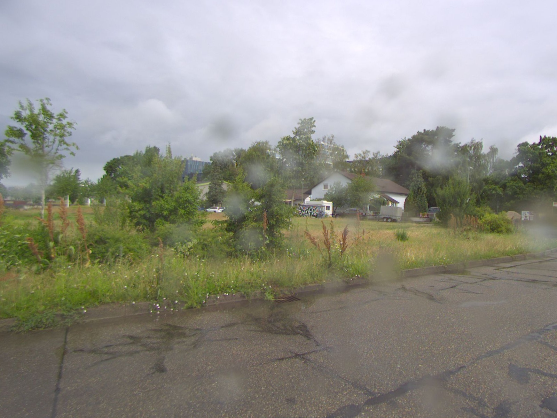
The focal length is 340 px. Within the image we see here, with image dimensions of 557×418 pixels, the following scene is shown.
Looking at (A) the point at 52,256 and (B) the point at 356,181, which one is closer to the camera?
(A) the point at 52,256

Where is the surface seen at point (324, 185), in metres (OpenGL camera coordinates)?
(8.31, 4.14, -61.37)

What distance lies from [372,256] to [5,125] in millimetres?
16550

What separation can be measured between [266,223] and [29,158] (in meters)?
13.2

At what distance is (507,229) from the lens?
67.0ft

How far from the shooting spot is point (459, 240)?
13023 millimetres

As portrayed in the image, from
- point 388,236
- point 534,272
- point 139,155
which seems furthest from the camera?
point 139,155

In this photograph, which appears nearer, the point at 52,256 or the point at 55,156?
the point at 52,256

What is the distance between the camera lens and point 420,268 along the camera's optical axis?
8.72m

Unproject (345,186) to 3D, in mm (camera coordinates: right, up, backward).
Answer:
(10863, 3477, -54592)

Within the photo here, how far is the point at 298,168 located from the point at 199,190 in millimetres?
6897

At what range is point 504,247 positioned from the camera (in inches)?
466

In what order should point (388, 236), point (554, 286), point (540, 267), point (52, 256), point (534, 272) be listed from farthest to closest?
point (388, 236), point (540, 267), point (534, 272), point (554, 286), point (52, 256)

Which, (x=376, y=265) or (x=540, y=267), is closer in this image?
(x=376, y=265)

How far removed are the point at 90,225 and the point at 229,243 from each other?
10.5ft

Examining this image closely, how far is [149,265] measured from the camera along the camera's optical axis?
22.1 ft

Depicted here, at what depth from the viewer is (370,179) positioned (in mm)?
54925

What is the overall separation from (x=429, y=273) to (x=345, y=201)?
5004cm

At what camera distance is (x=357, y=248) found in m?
9.96

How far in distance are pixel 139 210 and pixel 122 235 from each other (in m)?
2.66

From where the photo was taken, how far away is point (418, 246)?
1091 cm

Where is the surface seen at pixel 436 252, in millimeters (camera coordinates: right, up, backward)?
(4715, -1260, -9963)

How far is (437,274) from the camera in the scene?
323 inches
